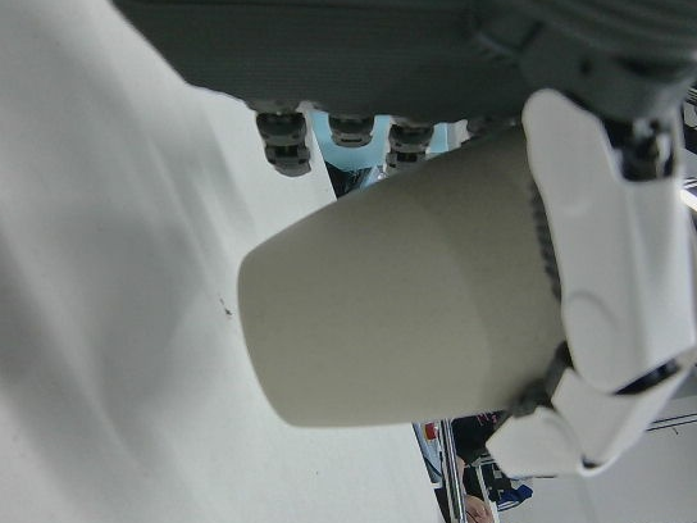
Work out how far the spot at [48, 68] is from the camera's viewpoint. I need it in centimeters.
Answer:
17.9 cm.
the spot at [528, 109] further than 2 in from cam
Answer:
Yes.
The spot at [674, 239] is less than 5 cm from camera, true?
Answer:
No.
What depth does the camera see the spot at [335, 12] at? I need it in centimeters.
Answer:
7.4 cm.
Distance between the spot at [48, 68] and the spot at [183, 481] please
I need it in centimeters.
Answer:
13.7 cm.
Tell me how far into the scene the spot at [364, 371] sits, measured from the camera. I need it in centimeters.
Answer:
12.5 cm.
